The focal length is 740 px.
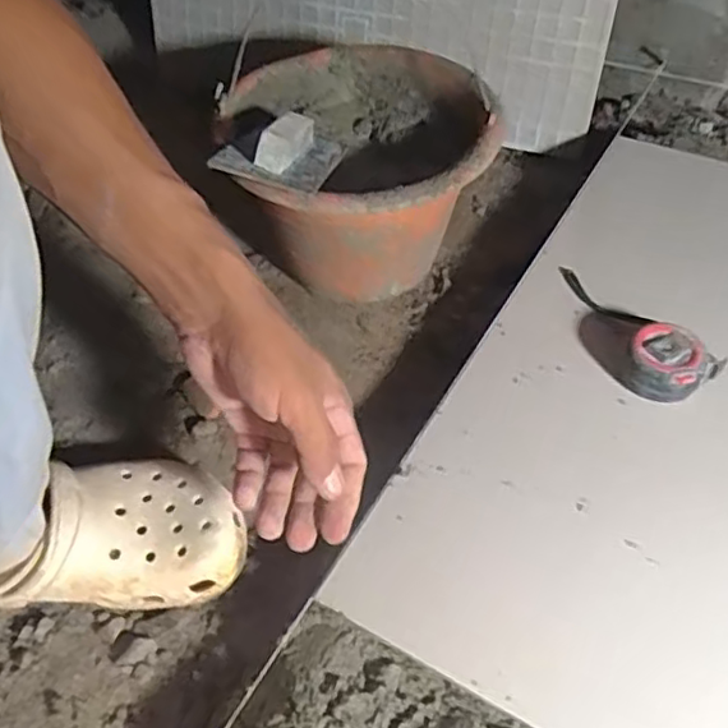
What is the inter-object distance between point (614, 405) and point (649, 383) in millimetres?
30

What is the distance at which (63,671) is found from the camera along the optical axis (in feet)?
1.68

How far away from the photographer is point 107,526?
0.52 meters

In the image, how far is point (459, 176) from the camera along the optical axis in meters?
0.59

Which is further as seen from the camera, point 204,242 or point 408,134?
point 408,134

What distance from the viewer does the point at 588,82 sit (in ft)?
2.73

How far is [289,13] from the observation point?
905 mm

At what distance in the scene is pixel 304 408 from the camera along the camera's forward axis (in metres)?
0.40

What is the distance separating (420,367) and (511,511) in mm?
196

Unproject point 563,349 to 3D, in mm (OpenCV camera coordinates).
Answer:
(163, -12, 601)

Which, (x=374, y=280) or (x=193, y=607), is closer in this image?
(x=193, y=607)

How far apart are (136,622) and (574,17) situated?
74.0 centimetres

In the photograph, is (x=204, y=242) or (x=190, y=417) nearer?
(x=204, y=242)

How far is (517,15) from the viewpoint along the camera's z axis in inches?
32.68

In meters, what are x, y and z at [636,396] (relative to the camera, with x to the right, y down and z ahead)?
(0.210, 0.025, 0.566)

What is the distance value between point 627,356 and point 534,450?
0.11 m

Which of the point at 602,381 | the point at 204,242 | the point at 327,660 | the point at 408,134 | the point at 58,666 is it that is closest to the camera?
the point at 204,242

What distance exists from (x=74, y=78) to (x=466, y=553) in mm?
374

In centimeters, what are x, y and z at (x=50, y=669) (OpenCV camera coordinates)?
(-21.8, 21.3, 51.4)

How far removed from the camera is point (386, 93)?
71.9 cm

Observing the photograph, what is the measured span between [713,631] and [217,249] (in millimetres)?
374

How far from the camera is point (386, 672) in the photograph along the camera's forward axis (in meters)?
0.46

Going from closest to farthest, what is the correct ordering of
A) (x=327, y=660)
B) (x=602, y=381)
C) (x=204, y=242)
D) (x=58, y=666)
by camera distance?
(x=204, y=242) → (x=327, y=660) → (x=58, y=666) → (x=602, y=381)
